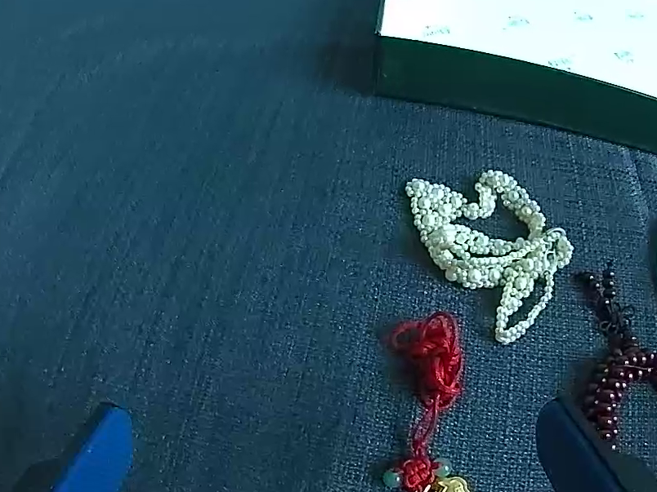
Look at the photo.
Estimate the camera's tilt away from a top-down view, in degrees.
32
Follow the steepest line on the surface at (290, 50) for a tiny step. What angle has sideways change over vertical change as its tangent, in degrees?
90
